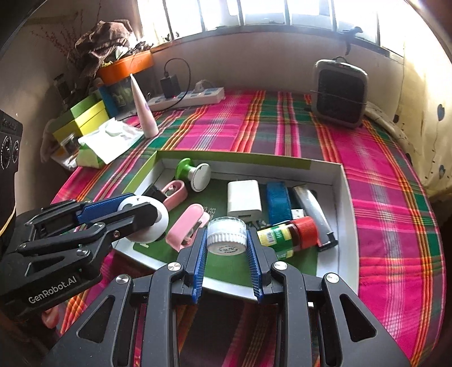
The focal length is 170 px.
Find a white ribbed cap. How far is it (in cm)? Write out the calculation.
Location: (226, 235)
Edges: (206, 236), (247, 236)
Size in the image = 247 − 206 = 41 px
Real size ≈ 2.6 cm
Distance = focal length × real size / size in the image = 170 × 2.6 / 41 = 10.8 cm
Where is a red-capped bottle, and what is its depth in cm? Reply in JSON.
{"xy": [288, 234], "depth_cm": 12.5}
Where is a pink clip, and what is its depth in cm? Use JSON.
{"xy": [184, 225], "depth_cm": 15.3}
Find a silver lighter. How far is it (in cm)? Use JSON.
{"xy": [313, 209], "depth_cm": 15.8}
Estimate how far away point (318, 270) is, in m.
0.127
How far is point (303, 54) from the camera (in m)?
0.340
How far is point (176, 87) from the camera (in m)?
0.439
